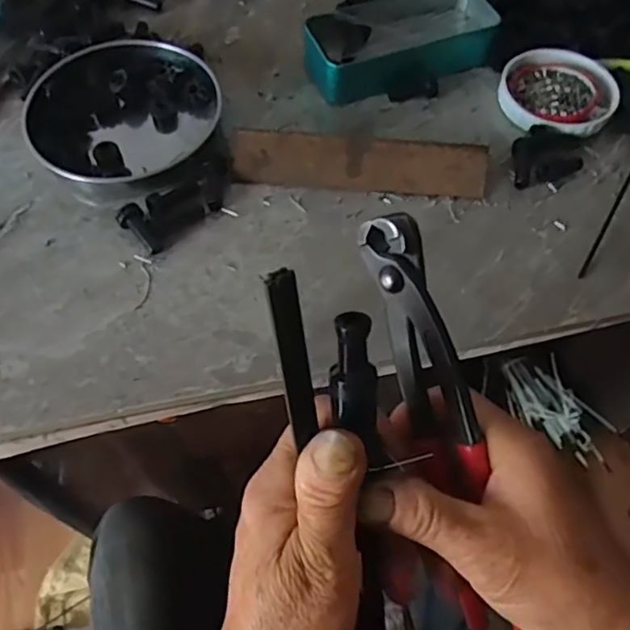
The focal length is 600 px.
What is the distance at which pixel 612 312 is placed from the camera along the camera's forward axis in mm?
388

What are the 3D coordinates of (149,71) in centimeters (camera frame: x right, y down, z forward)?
(-13.2, -19.5, 48.3)

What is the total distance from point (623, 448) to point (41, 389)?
107.3 centimetres

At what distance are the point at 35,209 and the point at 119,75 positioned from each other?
0.13 metres

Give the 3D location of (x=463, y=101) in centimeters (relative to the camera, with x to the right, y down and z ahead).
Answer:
(12.1, -17.4, 49.1)

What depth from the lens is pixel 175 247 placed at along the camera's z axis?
410mm

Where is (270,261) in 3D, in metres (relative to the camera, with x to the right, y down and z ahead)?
(-0.030, -0.036, 0.404)

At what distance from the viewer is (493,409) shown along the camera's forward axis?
10.45 inches

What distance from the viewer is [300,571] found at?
0.22 meters

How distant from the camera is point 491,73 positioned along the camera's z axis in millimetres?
503

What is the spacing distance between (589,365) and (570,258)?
26.54 inches

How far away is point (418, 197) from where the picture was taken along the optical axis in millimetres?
434

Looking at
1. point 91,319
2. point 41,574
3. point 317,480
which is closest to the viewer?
point 317,480

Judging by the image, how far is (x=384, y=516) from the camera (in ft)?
0.77

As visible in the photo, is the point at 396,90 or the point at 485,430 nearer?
the point at 485,430

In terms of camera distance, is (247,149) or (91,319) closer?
(91,319)

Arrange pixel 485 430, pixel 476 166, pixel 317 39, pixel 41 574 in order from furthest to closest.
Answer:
pixel 41 574
pixel 317 39
pixel 476 166
pixel 485 430

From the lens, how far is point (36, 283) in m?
0.40

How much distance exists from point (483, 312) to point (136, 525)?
366 mm

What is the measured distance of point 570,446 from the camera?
109.9 cm

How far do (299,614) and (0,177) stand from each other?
383mm

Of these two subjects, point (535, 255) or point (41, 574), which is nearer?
point (535, 255)

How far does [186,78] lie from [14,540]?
35.37 inches
